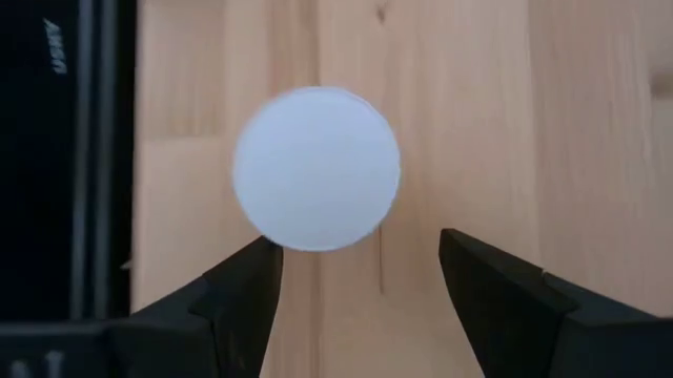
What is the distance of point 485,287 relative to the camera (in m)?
0.080

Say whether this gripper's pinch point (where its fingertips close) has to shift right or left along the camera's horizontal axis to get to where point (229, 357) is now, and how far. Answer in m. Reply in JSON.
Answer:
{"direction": "left", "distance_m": 0.031}

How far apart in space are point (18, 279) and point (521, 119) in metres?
0.253

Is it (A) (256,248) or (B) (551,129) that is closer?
(A) (256,248)

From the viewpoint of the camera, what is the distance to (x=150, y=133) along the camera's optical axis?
16.6 centimetres

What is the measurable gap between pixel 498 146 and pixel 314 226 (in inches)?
3.97

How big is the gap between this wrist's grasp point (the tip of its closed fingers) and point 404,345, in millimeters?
63

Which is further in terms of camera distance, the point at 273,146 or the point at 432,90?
the point at 432,90

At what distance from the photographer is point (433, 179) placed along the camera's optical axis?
0.486 feet

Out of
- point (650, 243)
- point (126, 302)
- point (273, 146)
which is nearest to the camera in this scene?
point (273, 146)

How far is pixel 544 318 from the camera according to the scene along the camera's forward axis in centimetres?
6.2

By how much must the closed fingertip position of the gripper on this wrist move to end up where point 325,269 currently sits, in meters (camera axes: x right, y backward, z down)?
(-0.016, -0.041, 0.017)

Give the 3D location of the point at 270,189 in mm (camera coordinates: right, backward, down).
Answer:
(-17, -86, 0)

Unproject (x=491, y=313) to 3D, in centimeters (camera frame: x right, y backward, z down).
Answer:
(3.6, -7.8, 2.9)

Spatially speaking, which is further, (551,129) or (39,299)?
(39,299)

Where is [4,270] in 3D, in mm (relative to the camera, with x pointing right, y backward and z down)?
(-168, -170, 41)

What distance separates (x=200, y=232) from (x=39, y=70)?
0.403 feet

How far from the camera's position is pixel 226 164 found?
0.526 ft

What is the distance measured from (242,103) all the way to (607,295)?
179 mm

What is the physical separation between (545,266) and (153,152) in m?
0.186

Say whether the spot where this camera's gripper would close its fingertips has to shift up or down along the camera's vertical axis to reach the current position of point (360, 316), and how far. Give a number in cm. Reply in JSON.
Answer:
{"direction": "down", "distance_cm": 3.7}

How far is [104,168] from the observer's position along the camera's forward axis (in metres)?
0.163

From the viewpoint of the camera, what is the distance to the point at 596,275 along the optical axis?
0.137 meters

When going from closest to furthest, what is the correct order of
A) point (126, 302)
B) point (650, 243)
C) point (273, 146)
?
point (273, 146), point (650, 243), point (126, 302)

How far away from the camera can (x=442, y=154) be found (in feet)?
0.487

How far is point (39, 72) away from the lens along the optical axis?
17.4 cm

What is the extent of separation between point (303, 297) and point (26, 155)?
16.0cm
